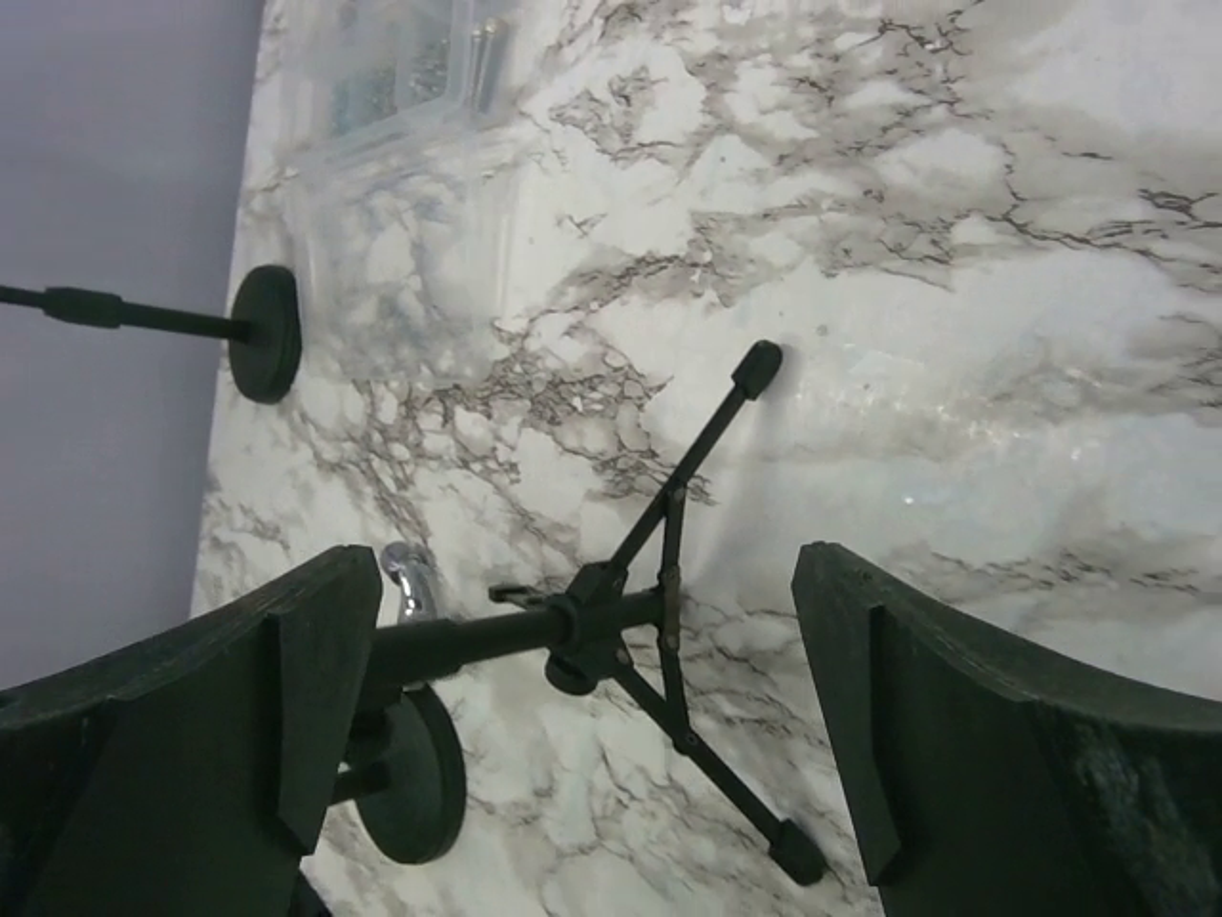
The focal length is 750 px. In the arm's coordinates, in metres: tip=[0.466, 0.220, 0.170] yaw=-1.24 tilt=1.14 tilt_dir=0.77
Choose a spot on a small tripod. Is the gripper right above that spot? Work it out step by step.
Small tripod: at (579, 621)
Spot straight below the gripper: (893, 545)
Error right in the picture ≈ -0.085 m
Error up in the picture ≈ -0.026 m
Picture right, in the arm's axes = (cos(yaw), sin(yaw)) = (cos(-1.24), sin(-1.24)) = (0.325, -0.946)
Picture up, in the arm's axes = (-sin(yaw), cos(yaw)) = (0.946, 0.325)
Move = error right × picture right + error up × picture up = -0.085 × (0.325, -0.946) + (-0.026) × (0.946, 0.325) = (-0.052, 0.072) m
Target = tip + move = (0.466, 0.220) + (-0.052, 0.072) = (0.414, 0.292) m
Length of the move = √((-0.052)² + 0.072²) = 0.089 m
Lined up (within 0.02 m)? 0.089 ≥ 0.02, so no
